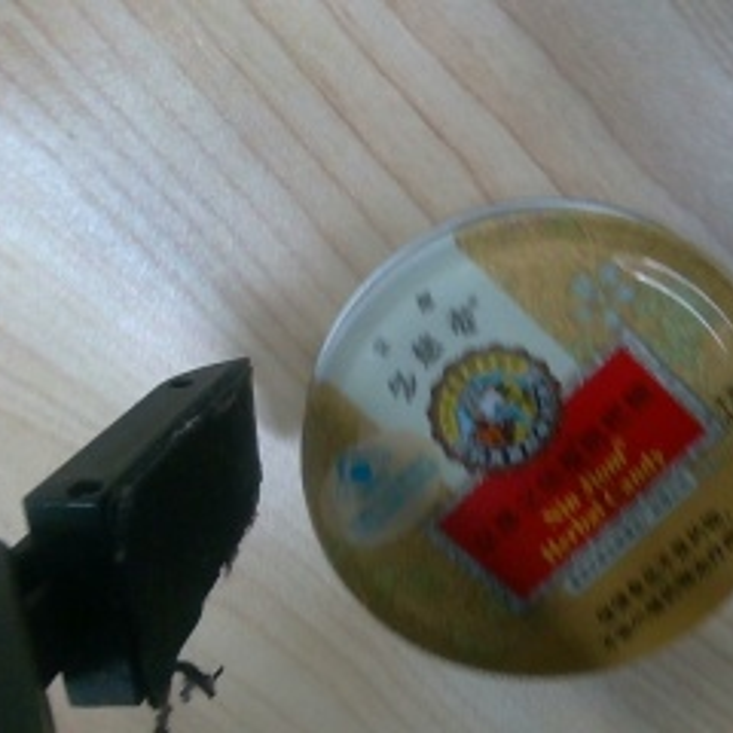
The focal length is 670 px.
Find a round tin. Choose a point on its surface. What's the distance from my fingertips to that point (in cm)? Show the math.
Where the fingertips would meet: at (509, 404), depth ≈ 11.2 cm
Round tin: at (551, 441), depth ≈ 9.2 cm
Forward = object depth - fingertip depth = 9.2 - 11.2 = -2.0 cm
Right of the fingertips ≈ 0.4 cm
Down from the fingertips ≈ 0.4 cm
Straight-line distance = sqrt(forward^2 + right^2 + down^2) = sqrt((-2.0)^2 + 0.4^2 + 0.4^2) = 2.1 cm
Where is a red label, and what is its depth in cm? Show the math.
Pixel: (542, 508)
Edges: (482, 563), (665, 388)
Apparent size = sqrt((665 - 482)^2 + (563 - 388)^2) = 253 px
Actual size ≈ 3.6 cm
Depth = focal length * actual size / apparent size = 670 * 3.6 / 253 = 9.5 cm
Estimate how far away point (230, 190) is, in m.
0.10
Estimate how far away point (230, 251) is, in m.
0.11
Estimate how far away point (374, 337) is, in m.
0.09
